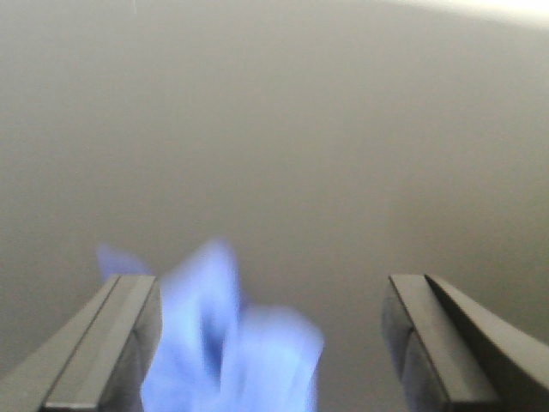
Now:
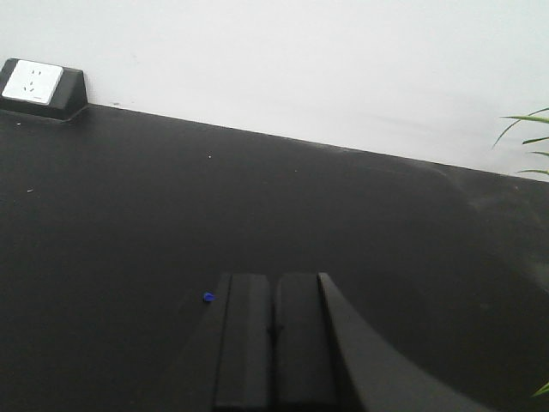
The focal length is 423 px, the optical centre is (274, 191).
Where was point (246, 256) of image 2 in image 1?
[212, 224]
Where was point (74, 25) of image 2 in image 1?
out of view
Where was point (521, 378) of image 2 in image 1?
out of view
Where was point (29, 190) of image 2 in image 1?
out of view
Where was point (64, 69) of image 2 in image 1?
out of view
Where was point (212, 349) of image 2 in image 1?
on the gripper
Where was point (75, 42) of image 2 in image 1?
out of view
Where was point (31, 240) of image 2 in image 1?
out of view
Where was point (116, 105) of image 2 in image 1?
out of view
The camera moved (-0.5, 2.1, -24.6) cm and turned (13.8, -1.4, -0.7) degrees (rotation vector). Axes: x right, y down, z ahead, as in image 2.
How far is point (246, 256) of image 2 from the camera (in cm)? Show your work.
In image 1: (212, 224)
Lens distortion: small
With the camera's turn undone = (212, 224) rotated by (-13.8, 1.4, 0.7) degrees = (219, 330)
Parallax in y = 330 - 256 = 74 px
Pixels from centre = 330 - 191 = 139 px
Depth = (focal length * move down - pixels from centre * move ahead) / parallax = (423 * 2.1 - 139 * (-24.6)) / 74 = (888.3 - (-3419.4)) / 74 = 4307.7 / 74 = 58.2 cm
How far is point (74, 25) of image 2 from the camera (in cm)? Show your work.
In image 1: out of view, so can't triangulate
Depth ≈ 79.5 cm
